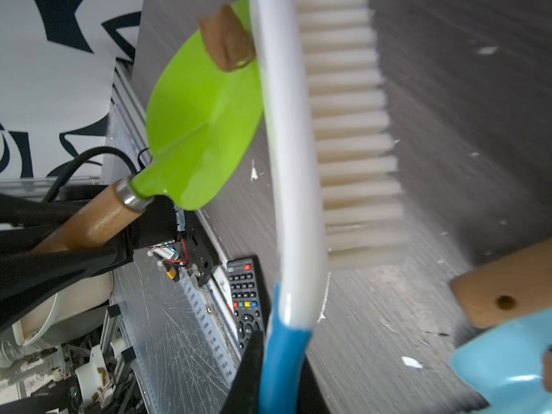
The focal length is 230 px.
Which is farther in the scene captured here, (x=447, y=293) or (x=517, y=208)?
(x=447, y=293)

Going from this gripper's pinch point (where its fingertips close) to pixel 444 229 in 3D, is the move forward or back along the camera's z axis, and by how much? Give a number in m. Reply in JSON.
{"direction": "forward", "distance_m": 0.040}

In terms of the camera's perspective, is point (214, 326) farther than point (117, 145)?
No

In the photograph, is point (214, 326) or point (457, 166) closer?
point (457, 166)

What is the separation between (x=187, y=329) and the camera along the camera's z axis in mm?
364

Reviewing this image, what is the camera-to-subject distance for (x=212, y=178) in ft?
0.367

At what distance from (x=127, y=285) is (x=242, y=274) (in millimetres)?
448

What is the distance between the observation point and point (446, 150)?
129 mm

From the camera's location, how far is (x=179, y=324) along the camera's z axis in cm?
38.1

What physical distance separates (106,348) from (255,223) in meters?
0.800

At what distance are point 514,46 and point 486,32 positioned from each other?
0.014 meters

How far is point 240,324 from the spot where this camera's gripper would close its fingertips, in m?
0.172

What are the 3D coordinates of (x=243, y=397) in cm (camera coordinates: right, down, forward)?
(-0.9, 4.9, 6.3)

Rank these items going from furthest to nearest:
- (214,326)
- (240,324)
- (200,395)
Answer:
(200,395)
(214,326)
(240,324)

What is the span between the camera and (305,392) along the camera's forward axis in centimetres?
6.4

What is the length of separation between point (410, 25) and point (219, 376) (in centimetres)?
39.3

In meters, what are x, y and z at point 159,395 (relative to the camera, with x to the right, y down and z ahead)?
(-0.250, 0.377, 0.496)

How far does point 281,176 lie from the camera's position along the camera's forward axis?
0.053 metres

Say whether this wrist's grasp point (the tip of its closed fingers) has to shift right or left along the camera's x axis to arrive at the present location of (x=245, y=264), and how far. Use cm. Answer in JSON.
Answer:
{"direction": "left", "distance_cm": 3.4}

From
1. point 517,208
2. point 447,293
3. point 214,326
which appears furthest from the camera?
point 214,326

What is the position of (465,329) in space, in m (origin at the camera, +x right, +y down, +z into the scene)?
(0.111, 0.067, 0.134)

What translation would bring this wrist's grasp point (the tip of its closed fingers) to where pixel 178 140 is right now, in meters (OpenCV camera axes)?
(-0.055, -0.085, 0.033)

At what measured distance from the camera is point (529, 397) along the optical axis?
0.115m

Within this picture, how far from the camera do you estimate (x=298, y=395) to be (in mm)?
64

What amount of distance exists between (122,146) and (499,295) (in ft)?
1.734

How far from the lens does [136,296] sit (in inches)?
20.05

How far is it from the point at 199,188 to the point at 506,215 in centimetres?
15.6
